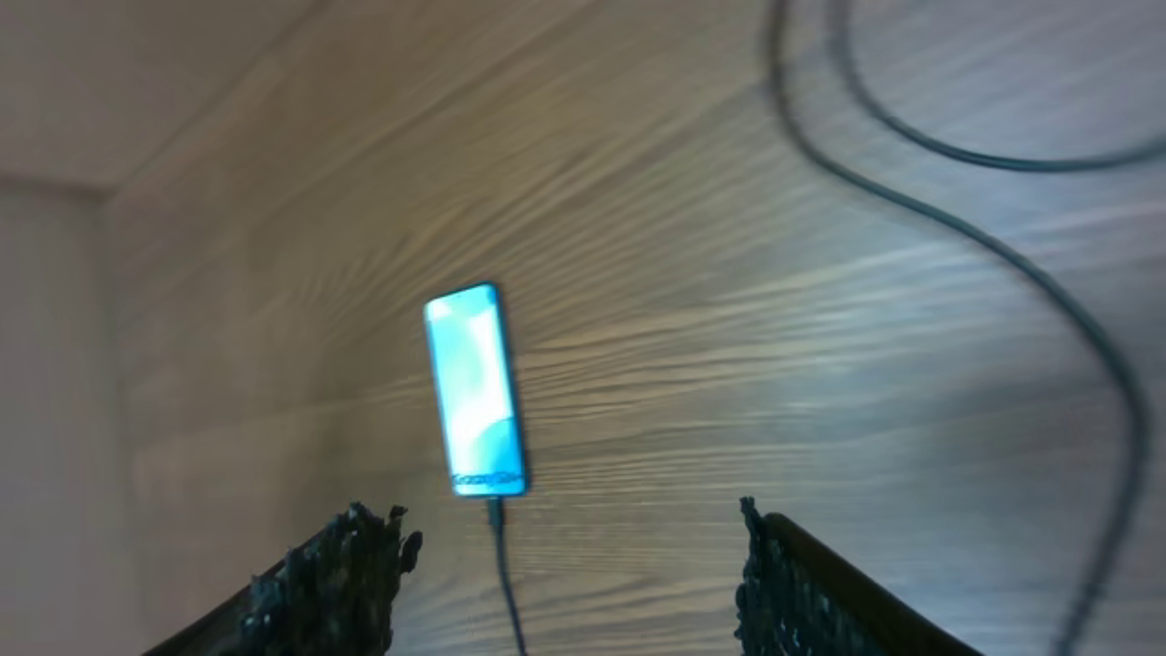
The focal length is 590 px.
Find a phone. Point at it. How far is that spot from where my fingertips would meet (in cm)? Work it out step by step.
Where the fingertips would meet: at (576, 542), depth ≈ 9.5 cm
Phone: at (463, 312), depth ≈ 45.3 cm
Forward = object depth − fingertip depth = 45.3 − 9.5 = 35.8 cm
Right of the fingertips ≈ -8.7 cm
Down from the fingertips ≈ -4.5 cm
Straight-line distance = √(forward² + right² + down²) = √(35.8² + (-8.7)² + (-4.5)²) = 37.1 cm
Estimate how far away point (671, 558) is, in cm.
37.1
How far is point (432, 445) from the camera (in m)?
0.490
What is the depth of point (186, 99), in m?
0.679
